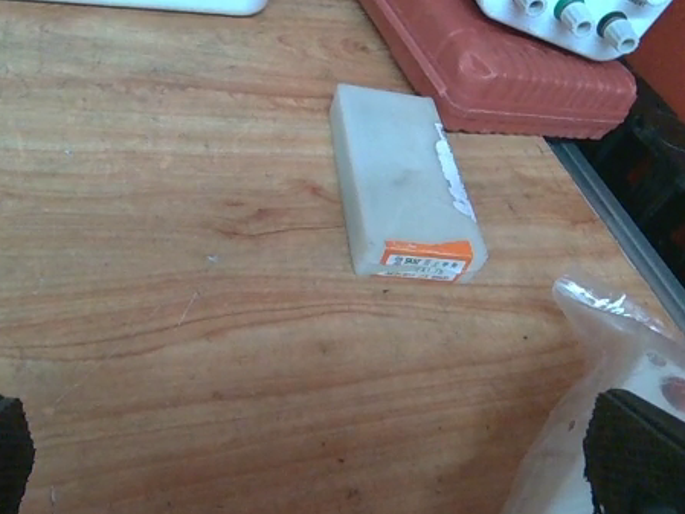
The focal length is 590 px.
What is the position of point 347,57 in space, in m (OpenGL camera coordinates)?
(0.003, 0.109, -0.319)

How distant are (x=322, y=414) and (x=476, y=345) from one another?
2.63 inches

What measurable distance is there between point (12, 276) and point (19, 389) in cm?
3.9

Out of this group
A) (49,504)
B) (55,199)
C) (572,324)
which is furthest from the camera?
(572,324)

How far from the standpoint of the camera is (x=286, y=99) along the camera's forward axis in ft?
0.92

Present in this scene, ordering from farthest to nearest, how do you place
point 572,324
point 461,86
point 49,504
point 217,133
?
point 461,86, point 217,133, point 572,324, point 49,504

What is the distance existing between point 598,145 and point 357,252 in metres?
0.20

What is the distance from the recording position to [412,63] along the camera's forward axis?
30.0 centimetres

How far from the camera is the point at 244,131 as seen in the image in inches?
10.09

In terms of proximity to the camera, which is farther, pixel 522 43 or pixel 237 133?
pixel 522 43

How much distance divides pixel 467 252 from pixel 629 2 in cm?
16.0

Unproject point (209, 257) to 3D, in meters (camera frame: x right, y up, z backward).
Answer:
(-0.047, 0.000, -0.209)

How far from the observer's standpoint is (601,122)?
0.32 meters

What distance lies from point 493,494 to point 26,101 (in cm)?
22.4

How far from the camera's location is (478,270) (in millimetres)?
231

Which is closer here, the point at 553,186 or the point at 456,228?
the point at 456,228

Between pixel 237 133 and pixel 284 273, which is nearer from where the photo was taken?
pixel 284 273

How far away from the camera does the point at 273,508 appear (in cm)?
16.4

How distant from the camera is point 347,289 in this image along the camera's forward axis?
0.22 metres

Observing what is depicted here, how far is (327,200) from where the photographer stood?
0.801 feet

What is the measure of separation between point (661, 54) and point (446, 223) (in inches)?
8.97

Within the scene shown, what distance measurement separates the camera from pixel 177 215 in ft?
0.71

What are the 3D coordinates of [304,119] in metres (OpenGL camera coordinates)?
(-0.018, 0.064, -0.274)
